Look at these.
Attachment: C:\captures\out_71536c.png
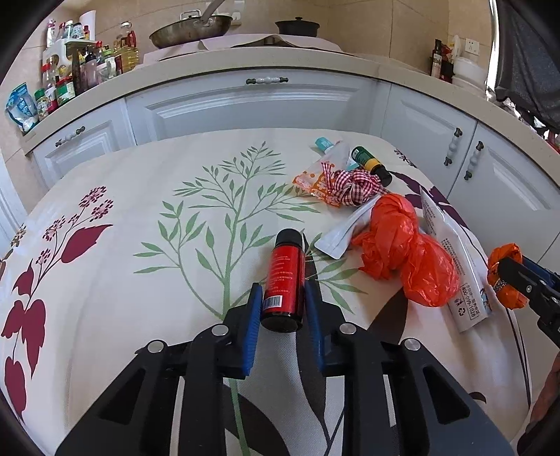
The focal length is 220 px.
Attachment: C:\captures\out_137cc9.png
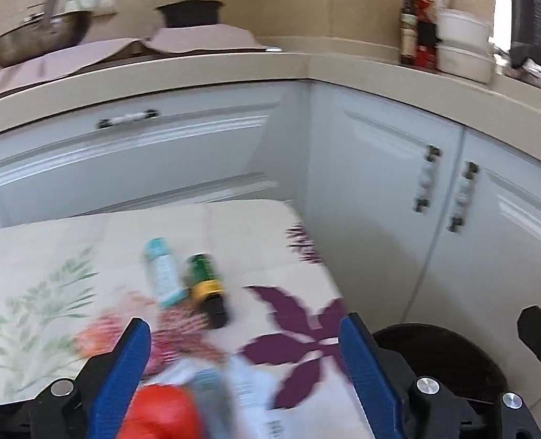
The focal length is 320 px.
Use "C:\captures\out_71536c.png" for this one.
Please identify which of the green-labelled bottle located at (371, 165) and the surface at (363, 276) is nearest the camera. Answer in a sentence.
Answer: I'd say the surface at (363, 276).
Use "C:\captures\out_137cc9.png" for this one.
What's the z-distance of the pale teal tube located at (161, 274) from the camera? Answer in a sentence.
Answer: It's 27.0 centimetres away.
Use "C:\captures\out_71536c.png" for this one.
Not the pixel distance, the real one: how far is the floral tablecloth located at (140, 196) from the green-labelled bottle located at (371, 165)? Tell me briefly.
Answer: approx 28.2 centimetres
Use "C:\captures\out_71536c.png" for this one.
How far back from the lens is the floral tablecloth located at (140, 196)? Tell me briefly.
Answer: Estimated at 21.4 centimetres.
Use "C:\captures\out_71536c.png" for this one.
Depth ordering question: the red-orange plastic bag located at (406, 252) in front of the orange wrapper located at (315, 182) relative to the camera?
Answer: yep
